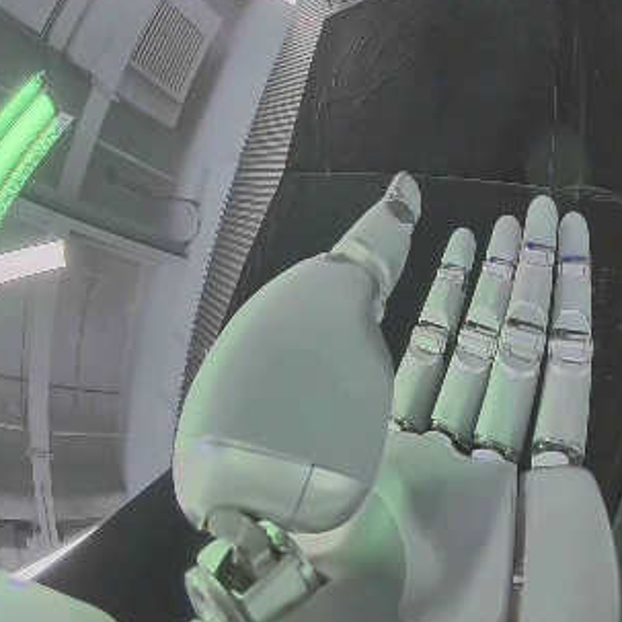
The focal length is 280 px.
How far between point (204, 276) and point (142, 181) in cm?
95.6

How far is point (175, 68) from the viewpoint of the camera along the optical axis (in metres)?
1.80

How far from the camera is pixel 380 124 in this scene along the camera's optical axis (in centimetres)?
81.9

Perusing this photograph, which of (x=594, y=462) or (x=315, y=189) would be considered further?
(x=315, y=189)

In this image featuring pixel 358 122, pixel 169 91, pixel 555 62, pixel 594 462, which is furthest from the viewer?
pixel 169 91

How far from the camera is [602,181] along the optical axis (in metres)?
0.35

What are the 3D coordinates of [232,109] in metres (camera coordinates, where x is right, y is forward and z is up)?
(-0.601, 1.746, 1.113)

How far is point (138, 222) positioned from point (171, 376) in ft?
3.21

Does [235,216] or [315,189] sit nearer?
[315,189]

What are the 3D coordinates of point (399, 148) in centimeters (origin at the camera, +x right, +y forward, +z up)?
(26.3, 76.1, 40.2)

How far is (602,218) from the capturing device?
356mm

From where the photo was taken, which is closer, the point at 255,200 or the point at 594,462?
the point at 594,462

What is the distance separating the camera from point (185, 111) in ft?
6.62

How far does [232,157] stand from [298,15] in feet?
2.80

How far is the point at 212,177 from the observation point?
1777 millimetres

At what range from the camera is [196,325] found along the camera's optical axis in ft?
5.51

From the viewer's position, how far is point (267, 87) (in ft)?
4.75

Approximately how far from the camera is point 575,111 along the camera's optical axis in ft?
1.27

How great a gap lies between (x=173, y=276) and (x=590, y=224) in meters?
2.29

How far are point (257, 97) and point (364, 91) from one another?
932 mm

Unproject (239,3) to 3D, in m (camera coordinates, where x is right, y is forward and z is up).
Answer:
(-0.807, 1.934, 2.238)

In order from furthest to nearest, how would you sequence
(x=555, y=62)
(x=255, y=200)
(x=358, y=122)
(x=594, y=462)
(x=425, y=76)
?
1. (x=255, y=200)
2. (x=358, y=122)
3. (x=425, y=76)
4. (x=555, y=62)
5. (x=594, y=462)

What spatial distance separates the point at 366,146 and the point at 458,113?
32.6 centimetres
